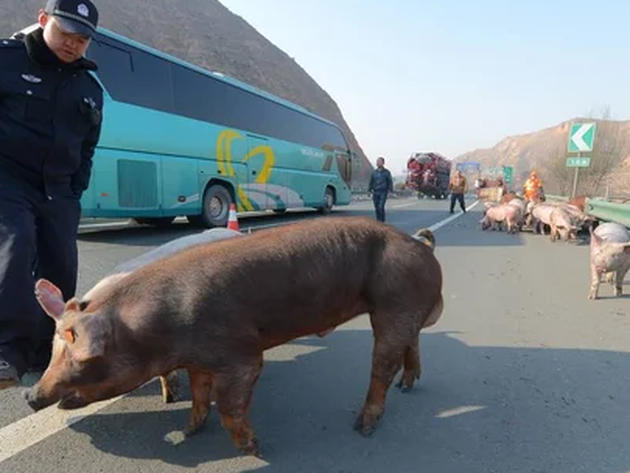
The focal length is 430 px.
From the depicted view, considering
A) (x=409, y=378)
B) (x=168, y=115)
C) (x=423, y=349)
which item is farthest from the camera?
(x=168, y=115)

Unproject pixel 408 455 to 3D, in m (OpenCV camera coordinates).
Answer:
(0.46, 1.09, 2.15)

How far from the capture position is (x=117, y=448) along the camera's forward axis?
212cm

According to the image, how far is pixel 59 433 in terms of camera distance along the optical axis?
7.26 ft

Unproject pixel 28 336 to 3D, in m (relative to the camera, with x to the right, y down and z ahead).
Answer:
(-1.64, 0.57, 2.40)

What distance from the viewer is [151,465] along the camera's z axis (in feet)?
6.57

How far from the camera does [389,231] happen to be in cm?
254

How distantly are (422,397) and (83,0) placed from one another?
10.3 feet

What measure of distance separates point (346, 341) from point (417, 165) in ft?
122

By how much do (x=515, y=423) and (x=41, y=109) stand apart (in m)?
3.30

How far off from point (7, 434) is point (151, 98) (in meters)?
8.41

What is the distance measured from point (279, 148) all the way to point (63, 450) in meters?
12.6

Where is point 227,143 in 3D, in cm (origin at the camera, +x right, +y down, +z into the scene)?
(-236, -249, 1152)

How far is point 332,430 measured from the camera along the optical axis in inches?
93.0

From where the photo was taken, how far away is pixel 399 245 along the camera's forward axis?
8.01ft

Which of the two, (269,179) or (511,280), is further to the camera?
(269,179)

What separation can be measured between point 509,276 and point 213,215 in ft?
24.4

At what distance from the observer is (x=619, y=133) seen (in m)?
32.7

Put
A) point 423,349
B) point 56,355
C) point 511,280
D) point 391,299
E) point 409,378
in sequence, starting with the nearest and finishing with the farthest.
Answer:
point 56,355, point 391,299, point 409,378, point 423,349, point 511,280

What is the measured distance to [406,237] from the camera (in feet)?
8.38

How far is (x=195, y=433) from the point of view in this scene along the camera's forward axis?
2.28 metres

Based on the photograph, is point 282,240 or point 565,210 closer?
point 282,240

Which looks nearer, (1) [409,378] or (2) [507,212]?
(1) [409,378]
